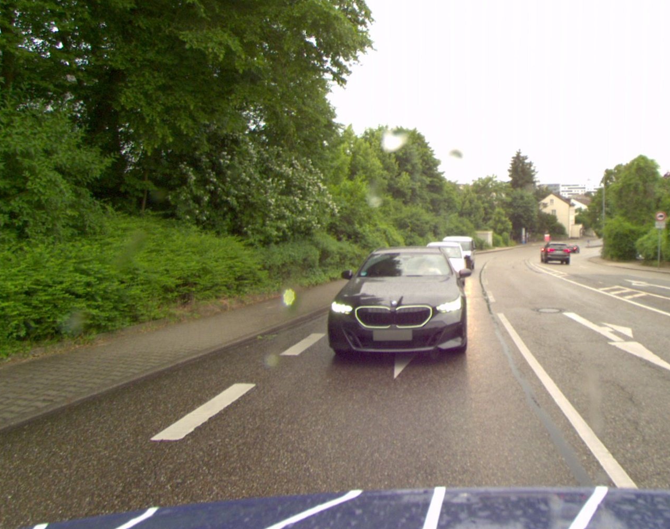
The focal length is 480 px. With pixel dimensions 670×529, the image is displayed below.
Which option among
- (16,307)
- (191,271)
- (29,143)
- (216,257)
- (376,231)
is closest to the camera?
(16,307)

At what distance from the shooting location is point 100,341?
8.19 m

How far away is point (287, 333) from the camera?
30.7 ft

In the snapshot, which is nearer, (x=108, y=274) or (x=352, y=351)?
(x=352, y=351)

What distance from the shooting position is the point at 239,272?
11.5m

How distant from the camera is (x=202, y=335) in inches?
357

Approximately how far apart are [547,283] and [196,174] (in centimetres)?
1288

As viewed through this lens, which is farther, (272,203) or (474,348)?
(272,203)

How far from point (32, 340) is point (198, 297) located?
3.27 metres

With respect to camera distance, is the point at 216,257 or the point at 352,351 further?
the point at 216,257

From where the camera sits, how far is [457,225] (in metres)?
56.2

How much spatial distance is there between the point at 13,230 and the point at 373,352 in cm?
518

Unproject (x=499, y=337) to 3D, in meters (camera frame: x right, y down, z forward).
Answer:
(2.91, 1.29, 7.98)

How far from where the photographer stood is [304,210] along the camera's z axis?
1339 cm

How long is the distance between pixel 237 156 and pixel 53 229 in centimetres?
616

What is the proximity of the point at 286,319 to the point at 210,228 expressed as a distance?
4.43 m

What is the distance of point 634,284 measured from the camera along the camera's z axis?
16502 mm

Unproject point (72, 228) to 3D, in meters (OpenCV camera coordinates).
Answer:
(-4.21, -0.64, 9.22)

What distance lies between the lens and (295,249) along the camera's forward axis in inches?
593

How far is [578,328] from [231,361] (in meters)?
6.11

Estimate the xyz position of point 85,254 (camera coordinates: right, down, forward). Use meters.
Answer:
(-3.88, -0.18, 8.93)

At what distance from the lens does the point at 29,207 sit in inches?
299

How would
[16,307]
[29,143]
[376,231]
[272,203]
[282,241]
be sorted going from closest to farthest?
[16,307] → [29,143] → [272,203] → [282,241] → [376,231]
